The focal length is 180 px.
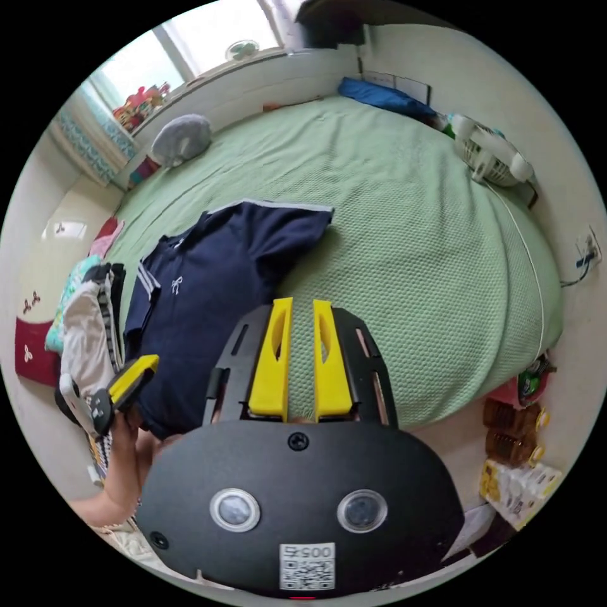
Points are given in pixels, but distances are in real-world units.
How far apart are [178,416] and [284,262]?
1.168ft

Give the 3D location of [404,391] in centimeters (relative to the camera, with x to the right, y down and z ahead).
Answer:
(12.8, 10.7, 19.2)

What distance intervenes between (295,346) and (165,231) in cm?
53.7

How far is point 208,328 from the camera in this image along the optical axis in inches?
10.61

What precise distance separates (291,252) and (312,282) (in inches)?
2.10

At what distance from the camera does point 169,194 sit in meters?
0.532

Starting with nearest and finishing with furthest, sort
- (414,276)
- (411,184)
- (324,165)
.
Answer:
(414,276), (411,184), (324,165)

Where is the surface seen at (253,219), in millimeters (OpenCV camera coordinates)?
(-95, -164, 294)

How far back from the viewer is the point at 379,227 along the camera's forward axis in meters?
0.252

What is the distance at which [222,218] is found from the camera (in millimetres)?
322

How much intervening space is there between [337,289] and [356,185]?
0.735ft

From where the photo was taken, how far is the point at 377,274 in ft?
0.776

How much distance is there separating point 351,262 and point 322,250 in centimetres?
4.8

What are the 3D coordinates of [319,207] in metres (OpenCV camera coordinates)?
(0.022, -0.160, 0.253)

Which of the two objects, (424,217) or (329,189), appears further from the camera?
(329,189)

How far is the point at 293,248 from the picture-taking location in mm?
248

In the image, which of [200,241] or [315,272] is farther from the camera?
[200,241]

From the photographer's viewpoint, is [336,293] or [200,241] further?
[200,241]

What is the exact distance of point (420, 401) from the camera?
18.7 centimetres

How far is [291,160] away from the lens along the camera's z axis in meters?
0.359

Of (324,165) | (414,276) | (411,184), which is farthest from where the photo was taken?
(324,165)

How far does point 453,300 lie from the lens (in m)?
0.200

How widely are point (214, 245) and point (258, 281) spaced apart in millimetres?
152
